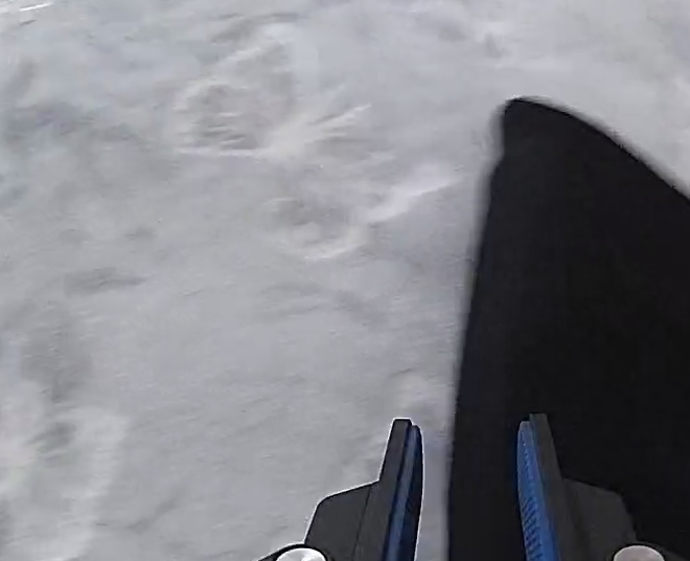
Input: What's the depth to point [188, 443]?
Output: About 195 mm
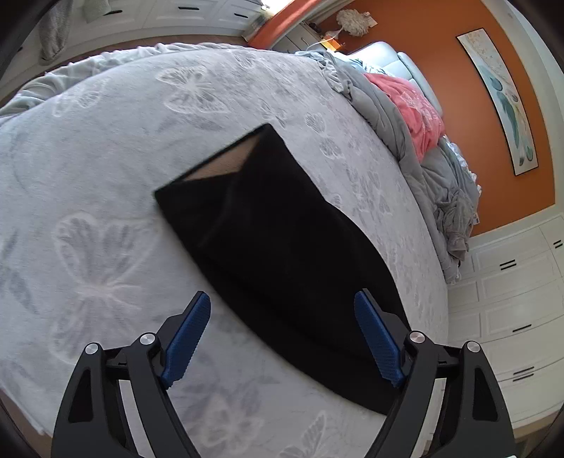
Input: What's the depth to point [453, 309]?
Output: About 1620 mm
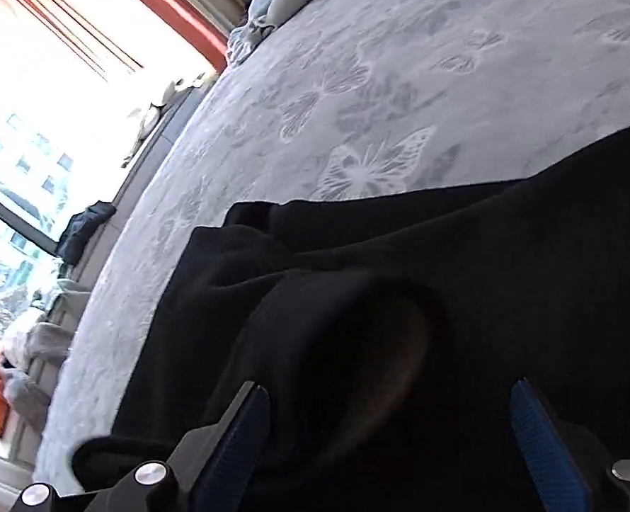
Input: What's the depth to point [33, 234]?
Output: About 1923 mm
